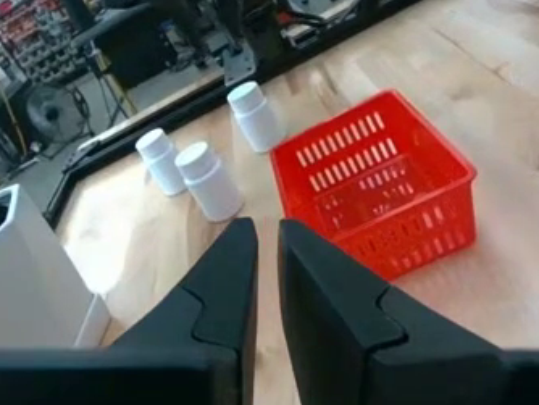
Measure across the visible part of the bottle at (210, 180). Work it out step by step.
True size ≈ 3.8 cm
Opposite edges: (192, 192), (226, 171)
Size in the image = √((226 − 192)² + (192 − 171)²) = 40 px
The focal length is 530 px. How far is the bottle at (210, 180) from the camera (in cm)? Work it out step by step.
Distance from the camera = focal length × true size ÷ size in the image = 530 × 3.8 ÷ 40 = 50.4 cm
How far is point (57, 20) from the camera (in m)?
3.71
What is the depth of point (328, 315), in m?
0.07
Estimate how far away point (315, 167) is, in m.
0.45
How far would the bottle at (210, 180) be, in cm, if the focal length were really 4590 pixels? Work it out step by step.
Distance from the camera = focal length × true size ÷ size in the image = 4590 × 3.8 ÷ 40 = 436.1 cm
